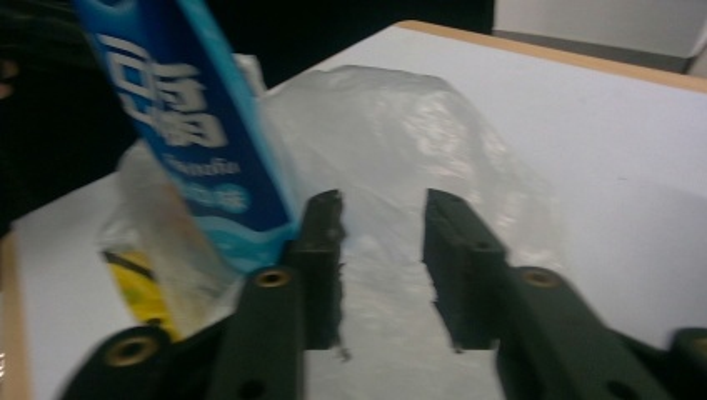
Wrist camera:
Estimate the camera's range to the pouch at (184, 107). Measure in centimetres. Answer in a sentence.
I'd estimate 12.8 cm.
For pixel (294, 249) and pixel (407, 294), which is farther from the camera? Tell me briefly.
Looks like pixel (407, 294).
camera distance: pixel (205, 144) less than pixel (441, 220)? True or false?
False
how about pixel (431, 47), is it farther than 100 cm from the camera
True or false?
False
hey which is further back, pixel (167, 134) or pixel (464, 74)
Answer in a sentence.
Pixel (464, 74) is the more distant one.
In three-dimensional space, how far apart are pixel (167, 134) and the pouch at (184, 107)? Measure in centimetres. Tell me briefly.
Around 2.2 cm, point to point.
Can you measure pixel (205, 144) to pixel (441, 220)? Measure in centimetres. Answer in a sentence.
They're about 9.6 cm apart.
